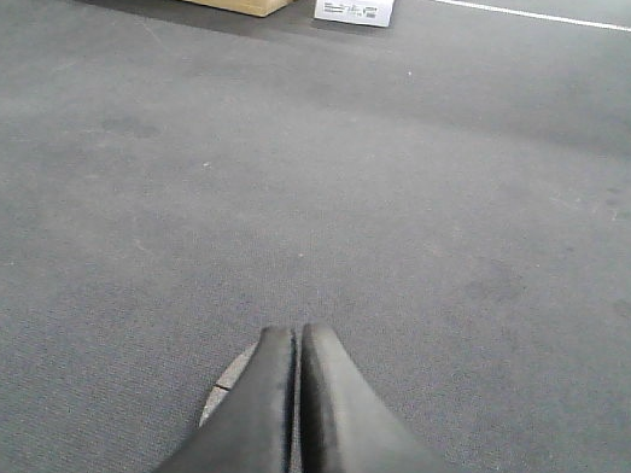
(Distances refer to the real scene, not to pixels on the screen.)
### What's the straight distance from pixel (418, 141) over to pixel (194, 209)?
30.5 centimeters

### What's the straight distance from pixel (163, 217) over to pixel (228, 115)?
23.7 centimeters

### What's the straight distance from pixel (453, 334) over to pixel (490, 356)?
3.1 centimeters

